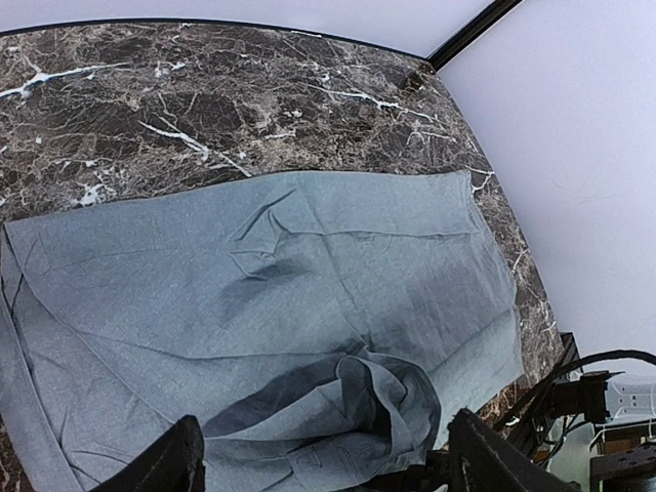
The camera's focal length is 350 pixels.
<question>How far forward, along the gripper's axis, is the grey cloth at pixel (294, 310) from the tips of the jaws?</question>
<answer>20.1 centimeters</answer>
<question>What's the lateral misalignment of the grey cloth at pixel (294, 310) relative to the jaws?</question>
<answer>left by 2.6 centimeters</answer>
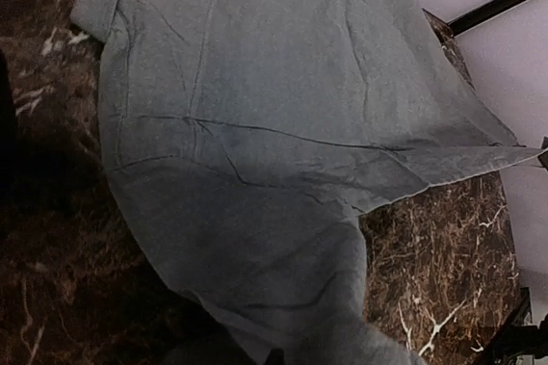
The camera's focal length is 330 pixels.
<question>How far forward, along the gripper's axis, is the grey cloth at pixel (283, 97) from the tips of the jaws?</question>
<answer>26.2 centimeters</answer>
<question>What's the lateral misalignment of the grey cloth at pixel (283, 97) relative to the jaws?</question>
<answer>left by 2.0 centimeters</answer>
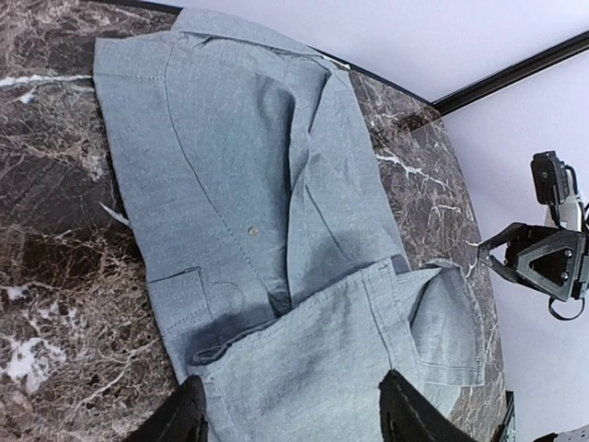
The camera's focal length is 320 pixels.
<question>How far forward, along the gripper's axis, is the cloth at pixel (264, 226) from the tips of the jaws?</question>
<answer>12.4 centimeters</answer>
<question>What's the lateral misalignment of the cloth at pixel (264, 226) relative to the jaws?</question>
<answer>left by 1.7 centimeters</answer>
